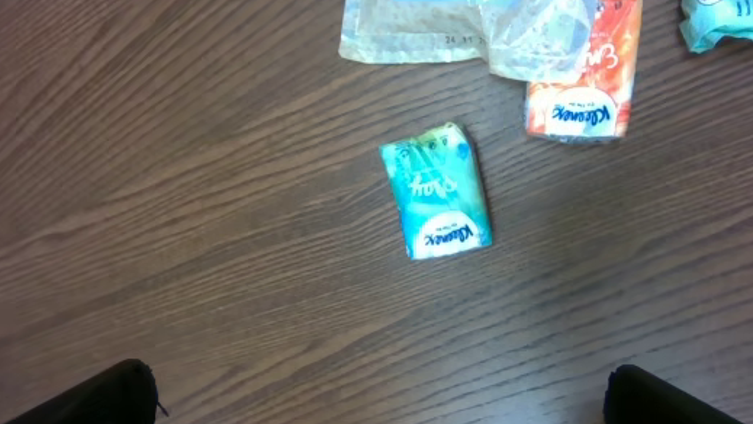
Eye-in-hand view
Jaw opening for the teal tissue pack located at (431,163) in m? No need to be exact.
0.05 metres

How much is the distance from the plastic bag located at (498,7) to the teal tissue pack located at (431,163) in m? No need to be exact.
0.09 metres

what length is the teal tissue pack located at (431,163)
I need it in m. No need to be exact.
0.07 metres

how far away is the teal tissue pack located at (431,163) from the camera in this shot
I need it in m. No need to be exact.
0.27 metres

